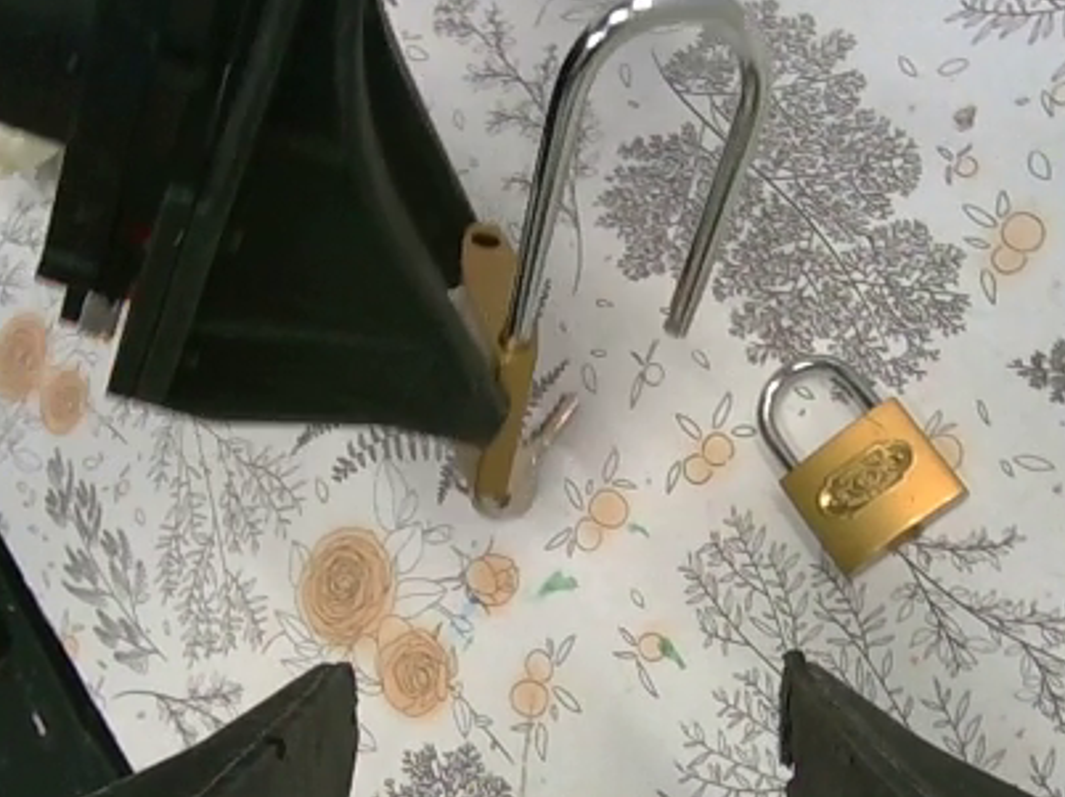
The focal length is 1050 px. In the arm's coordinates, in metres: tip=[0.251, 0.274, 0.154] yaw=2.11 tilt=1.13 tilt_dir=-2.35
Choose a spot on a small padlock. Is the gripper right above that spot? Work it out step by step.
Small padlock: pixel (878, 480)
Spot straight below the gripper: (816, 718)
Offset right in the image: about 0.021 m
Offset up in the image: about 0.059 m
Image right, in the arm's axes = (cos(yaw), sin(yaw)) = (cos(2.11), sin(2.11)) = (-0.513, 0.858)
Image up, in the arm's axes = (-sin(yaw), cos(yaw)) = (-0.858, -0.513)
Move = offset right * image right + offset up * image up = 0.021 * (-0.513, 0.858) + 0.059 * (-0.858, -0.513) = (-0.061, -0.012) m
Goal = tip + move = (0.251, 0.274) + (-0.061, -0.012) = (0.190, 0.262) m
Distance to move = sqrt((-0.061)^2 + (-0.012)^2) = 0.062 m
Lined up (within 0.02 m)? 0.062 >= 0.02, so no
